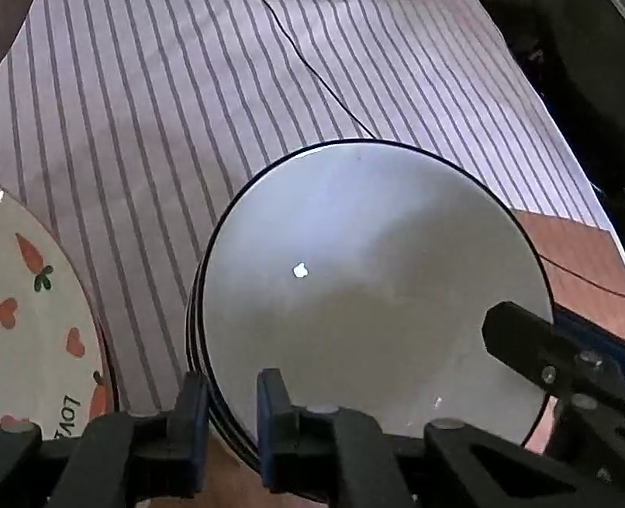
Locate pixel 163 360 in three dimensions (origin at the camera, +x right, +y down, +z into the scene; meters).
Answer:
(-0.061, 0.044, 0.233)

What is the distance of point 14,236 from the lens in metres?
0.192

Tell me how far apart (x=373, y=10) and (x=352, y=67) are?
65 mm

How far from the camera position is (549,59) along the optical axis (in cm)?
41.5

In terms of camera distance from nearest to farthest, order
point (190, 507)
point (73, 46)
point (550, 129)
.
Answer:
point (190, 507)
point (73, 46)
point (550, 129)

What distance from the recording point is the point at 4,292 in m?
0.191

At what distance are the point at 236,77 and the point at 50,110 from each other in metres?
0.105

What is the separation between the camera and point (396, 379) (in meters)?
0.197

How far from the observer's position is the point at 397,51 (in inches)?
14.68

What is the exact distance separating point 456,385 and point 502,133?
0.760 ft

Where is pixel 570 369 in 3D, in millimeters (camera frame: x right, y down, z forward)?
(70, 30, 143)

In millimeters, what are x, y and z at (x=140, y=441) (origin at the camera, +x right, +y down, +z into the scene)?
(-30, 33, 96)

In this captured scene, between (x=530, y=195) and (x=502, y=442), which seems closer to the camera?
(x=502, y=442)

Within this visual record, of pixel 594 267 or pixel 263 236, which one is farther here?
pixel 594 267

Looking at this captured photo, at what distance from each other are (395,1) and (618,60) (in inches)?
6.64

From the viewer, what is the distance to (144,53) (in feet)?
0.991

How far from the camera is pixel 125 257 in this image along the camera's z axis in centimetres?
24.6

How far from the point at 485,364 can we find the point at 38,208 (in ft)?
0.650

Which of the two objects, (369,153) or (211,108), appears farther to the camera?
(211,108)

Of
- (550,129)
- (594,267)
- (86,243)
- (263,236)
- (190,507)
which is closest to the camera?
(263,236)

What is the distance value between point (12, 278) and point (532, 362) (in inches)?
7.01

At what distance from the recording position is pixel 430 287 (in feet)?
0.665

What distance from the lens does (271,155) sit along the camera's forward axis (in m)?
0.296
